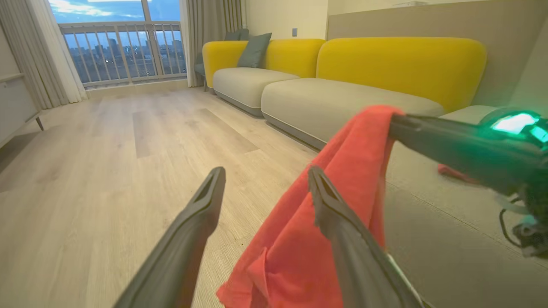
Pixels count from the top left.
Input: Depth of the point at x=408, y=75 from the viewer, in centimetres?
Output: 130.0
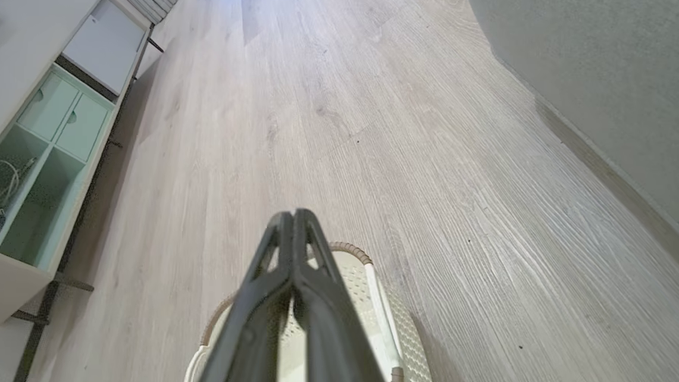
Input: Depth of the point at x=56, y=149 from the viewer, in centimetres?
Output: 135.8
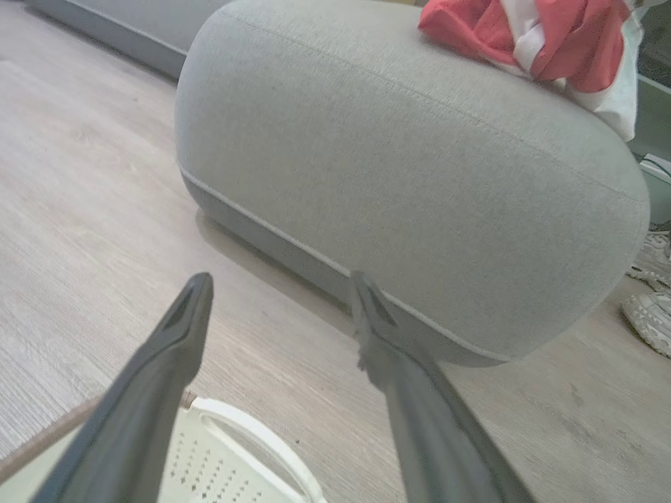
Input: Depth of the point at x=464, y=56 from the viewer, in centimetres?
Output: 40.1
